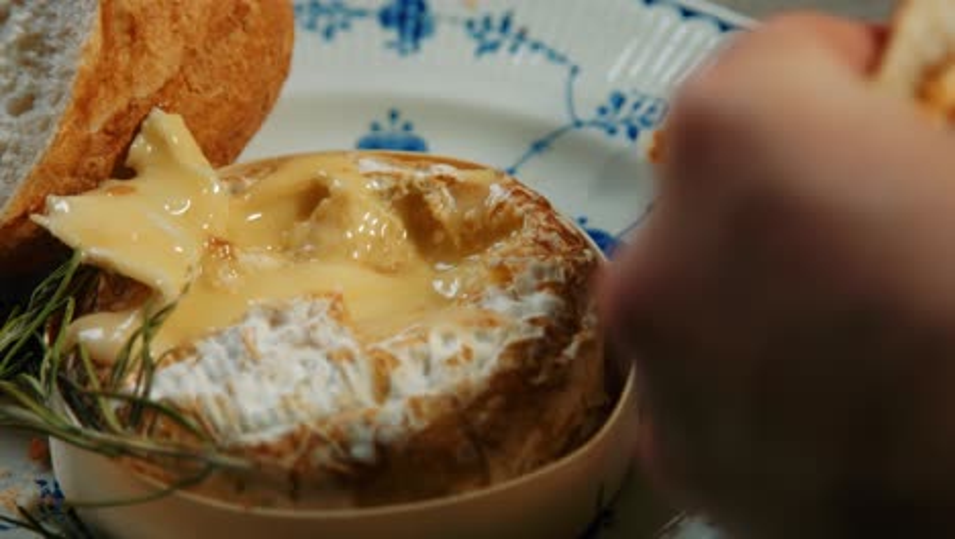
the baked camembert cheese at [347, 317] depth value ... 37.2 cm
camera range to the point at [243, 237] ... 40.1 cm
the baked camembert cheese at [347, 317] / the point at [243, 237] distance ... 4.0 cm
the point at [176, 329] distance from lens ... 37.4 cm
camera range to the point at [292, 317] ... 37.1 cm
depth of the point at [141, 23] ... 40.8 cm
